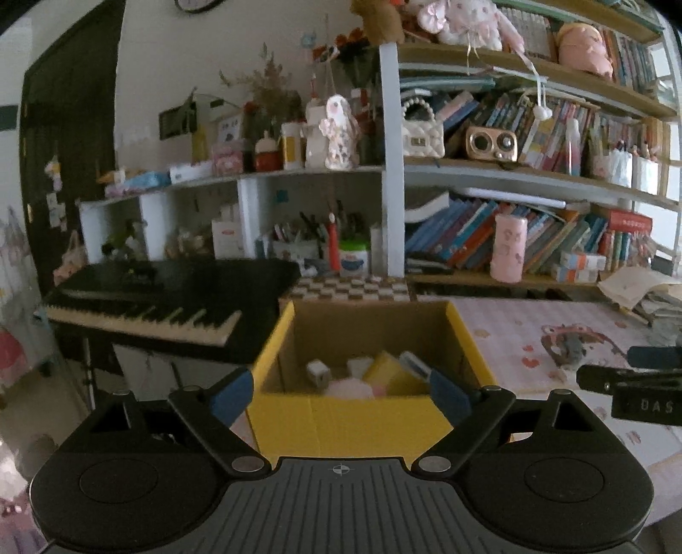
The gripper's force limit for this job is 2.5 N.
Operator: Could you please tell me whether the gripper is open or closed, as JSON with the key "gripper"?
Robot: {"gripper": "open"}
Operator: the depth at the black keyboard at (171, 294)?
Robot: 69.1 centimeters
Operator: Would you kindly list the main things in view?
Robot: Gripper, yellow box, keyboard, books, shelves, plush toys, checkered board
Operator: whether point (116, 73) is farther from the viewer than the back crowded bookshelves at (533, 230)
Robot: yes
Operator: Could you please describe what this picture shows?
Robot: A black gripper faces an open yellow box on a table, with a piano keyboard to the left and shelves full of books and ornaments behind.
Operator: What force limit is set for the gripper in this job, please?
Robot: 2.5 N
